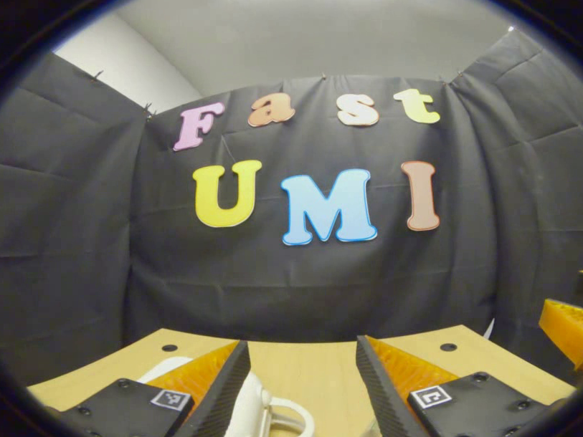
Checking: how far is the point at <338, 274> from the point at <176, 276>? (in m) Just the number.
0.804
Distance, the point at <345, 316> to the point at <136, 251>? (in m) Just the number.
1.201
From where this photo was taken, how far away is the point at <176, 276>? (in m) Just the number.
1.043
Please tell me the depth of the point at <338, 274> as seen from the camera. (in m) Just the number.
0.883
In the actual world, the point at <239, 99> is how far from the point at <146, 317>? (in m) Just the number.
1.577
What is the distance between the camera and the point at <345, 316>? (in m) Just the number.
0.851
